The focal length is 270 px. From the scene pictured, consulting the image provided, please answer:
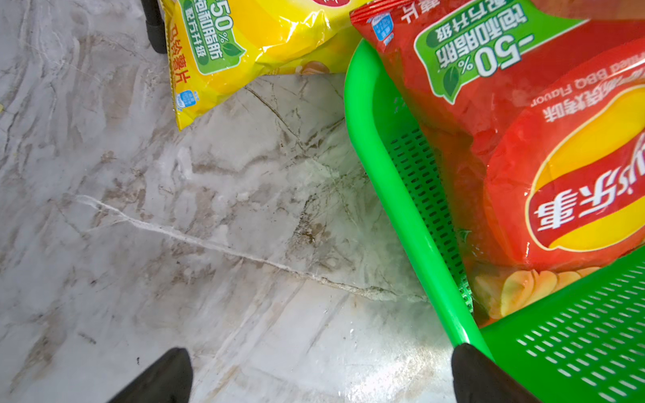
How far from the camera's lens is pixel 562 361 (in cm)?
18.3

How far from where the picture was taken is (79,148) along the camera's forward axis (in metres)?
0.244

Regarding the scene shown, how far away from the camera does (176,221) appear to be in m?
0.237

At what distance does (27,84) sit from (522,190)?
410 mm

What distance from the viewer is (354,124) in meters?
0.160

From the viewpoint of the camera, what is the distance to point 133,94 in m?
0.255

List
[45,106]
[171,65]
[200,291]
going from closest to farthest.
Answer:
1. [171,65]
2. [200,291]
3. [45,106]

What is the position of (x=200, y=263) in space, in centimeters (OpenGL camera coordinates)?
(-10.5, -5.1, -23.1)

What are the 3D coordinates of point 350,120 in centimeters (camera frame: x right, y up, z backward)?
(1.6, 4.5, -16.1)

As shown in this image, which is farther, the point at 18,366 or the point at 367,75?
the point at 18,366

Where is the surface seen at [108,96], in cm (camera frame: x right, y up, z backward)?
(-20.1, 9.2, -25.3)

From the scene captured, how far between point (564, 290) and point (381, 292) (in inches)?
6.08

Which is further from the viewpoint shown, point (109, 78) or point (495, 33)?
point (109, 78)

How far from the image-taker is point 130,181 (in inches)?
9.48

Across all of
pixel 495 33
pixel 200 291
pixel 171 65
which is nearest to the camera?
pixel 495 33

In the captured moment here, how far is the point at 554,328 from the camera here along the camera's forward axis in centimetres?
20.7

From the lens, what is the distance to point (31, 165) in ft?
0.784

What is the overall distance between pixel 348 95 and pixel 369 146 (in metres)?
0.033

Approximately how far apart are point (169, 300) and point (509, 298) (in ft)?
0.833

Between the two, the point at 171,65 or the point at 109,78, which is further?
the point at 109,78

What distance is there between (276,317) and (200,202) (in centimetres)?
11.6

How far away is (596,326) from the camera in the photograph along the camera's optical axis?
0.196m

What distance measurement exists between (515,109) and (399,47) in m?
0.069
